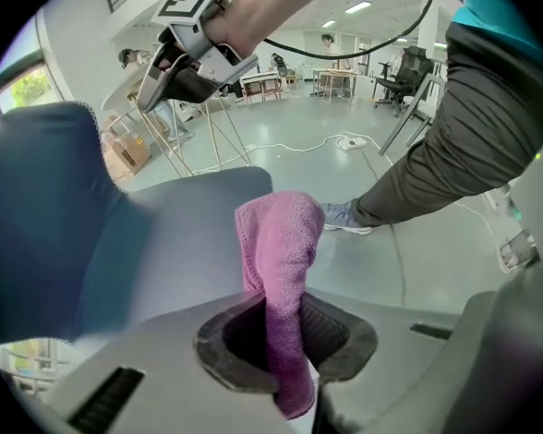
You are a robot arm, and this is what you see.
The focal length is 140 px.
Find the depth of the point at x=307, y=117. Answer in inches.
Approx. 50.6 inches
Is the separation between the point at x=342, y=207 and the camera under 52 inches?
Yep
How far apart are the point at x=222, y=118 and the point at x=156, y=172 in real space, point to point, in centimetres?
Approx. 120.5 centimetres
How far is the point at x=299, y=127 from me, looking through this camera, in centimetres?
Approx. 115.5 centimetres
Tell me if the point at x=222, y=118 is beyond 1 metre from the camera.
Yep
